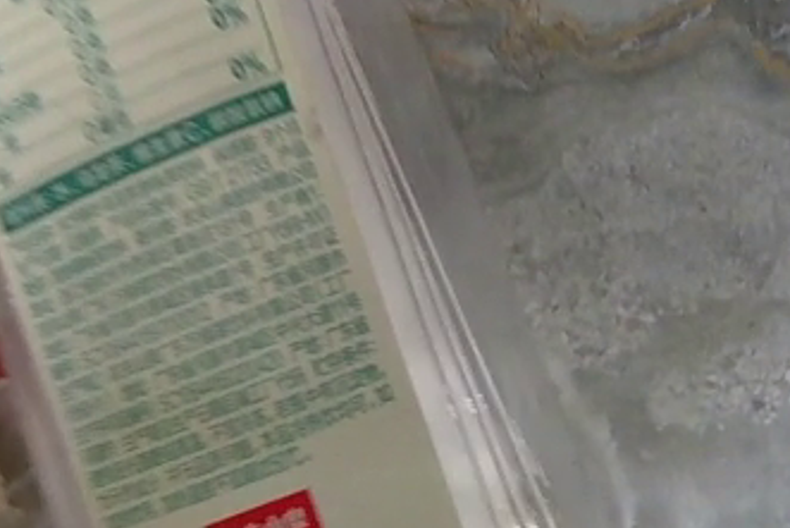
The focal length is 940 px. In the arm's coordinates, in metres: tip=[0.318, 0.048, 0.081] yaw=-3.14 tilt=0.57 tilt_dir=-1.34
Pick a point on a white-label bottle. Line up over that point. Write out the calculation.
White-label bottle: pixel (218, 342)
Where the gripper would land: (399, 473)
Error right in the image ~ -0.019 m
Error up in the image ~ 0.014 m
Image right, in the arm's axes = (cos(yaw), sin(yaw)) = (cos(-3.14), sin(-3.14)) = (-1.000, -0.002)
Image up, in the arm's axes = (-sin(yaw), cos(yaw)) = (0.002, -1.000)
Move = error right * image right + error up * image up = -0.019 * (-1.000, -0.002) + 0.014 * (0.002, -1.000) = (0.019, -0.014) m
New position = tip + move = (0.318, 0.048) + (0.019, -0.014) = (0.337, 0.034) m
Length of the move = sqrt(0.019**2 + (-0.014)**2) = 0.024 m
Lined up before moving (within 0.02 m)? 0.024 >= 0.02, so no
